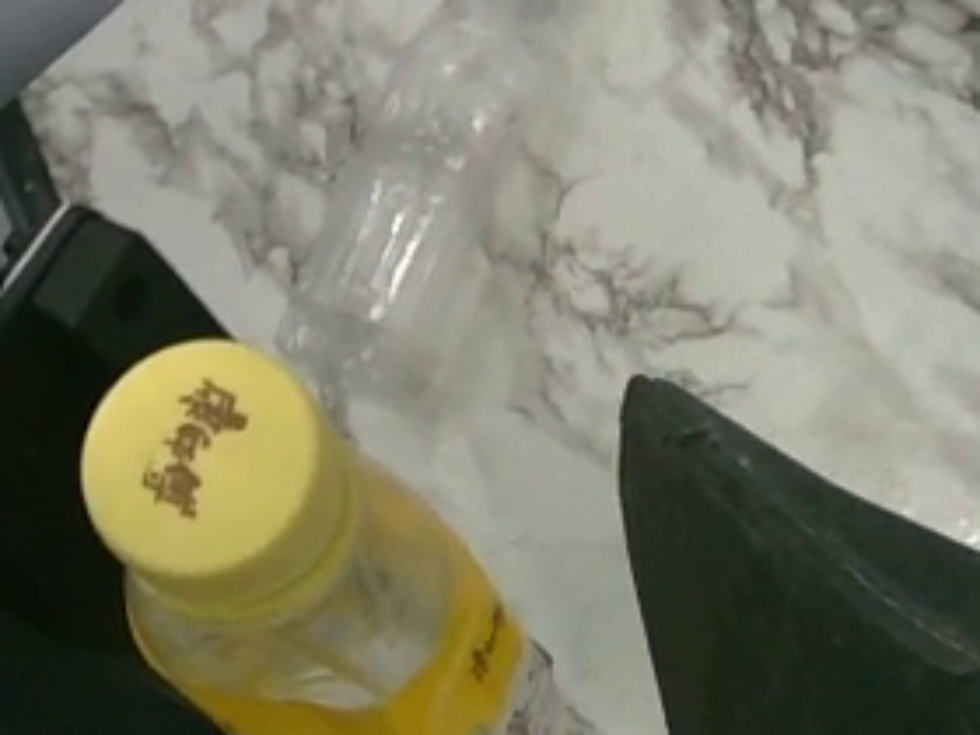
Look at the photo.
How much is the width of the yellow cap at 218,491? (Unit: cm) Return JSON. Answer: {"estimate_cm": 3.5}
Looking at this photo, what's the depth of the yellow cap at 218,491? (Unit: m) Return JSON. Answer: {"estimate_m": 0.158}
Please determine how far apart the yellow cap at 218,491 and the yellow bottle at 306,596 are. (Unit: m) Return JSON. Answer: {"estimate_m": 0.020}
